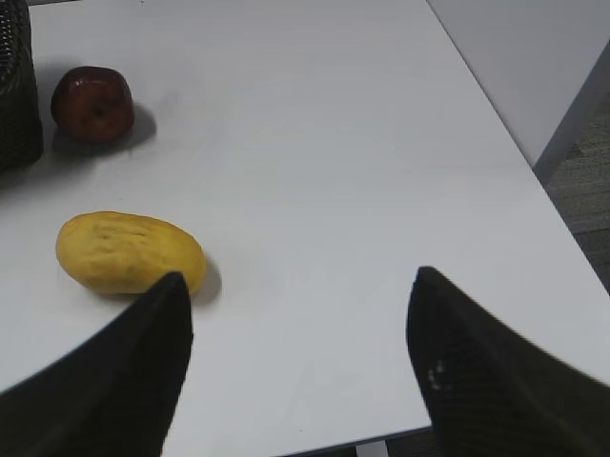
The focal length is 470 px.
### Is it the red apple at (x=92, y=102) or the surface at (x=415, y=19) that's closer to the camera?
red apple at (x=92, y=102)

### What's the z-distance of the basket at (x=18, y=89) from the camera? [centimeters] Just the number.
37.5

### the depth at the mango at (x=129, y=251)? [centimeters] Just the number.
32.7

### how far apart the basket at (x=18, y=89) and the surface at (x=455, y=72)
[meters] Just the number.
0.423

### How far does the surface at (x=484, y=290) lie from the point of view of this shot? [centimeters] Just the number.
36.3

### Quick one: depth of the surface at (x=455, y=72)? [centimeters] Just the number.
52.0

